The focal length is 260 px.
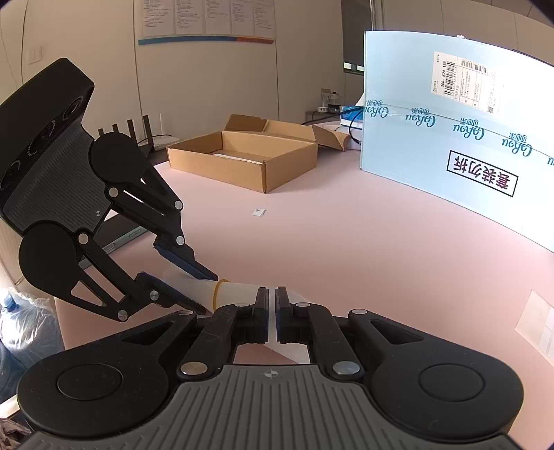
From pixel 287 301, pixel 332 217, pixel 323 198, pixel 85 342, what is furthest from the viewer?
pixel 323 198

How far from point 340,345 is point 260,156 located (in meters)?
0.530

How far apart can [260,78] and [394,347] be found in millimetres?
2188

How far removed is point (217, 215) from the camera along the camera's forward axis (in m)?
0.343

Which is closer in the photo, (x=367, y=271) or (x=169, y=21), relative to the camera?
(x=367, y=271)

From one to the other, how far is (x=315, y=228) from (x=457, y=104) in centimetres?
30.7

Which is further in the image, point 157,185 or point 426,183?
point 426,183

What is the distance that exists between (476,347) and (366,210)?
236 mm

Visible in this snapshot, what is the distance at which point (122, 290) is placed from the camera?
0.470 ft

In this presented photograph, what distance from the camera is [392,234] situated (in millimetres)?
291

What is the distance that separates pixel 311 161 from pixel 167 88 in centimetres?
137.6

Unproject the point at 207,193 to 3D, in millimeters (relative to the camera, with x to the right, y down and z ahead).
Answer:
(-99, -61, 405)

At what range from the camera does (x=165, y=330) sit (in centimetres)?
8.1

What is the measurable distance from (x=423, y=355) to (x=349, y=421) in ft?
0.101

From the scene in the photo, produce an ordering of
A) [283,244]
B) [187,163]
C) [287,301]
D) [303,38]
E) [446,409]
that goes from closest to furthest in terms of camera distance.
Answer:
1. [446,409]
2. [287,301]
3. [283,244]
4. [187,163]
5. [303,38]

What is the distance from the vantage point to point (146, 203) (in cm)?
17.4

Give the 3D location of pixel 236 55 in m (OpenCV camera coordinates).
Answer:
(-0.244, -1.309, 1.592)

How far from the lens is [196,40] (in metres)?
1.329

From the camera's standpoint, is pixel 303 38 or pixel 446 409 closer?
pixel 446 409

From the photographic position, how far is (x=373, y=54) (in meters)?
0.347

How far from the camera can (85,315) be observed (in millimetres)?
197

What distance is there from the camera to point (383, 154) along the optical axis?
42.9 cm

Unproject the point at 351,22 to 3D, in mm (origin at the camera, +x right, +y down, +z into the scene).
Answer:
(1031, -2614, 2316)
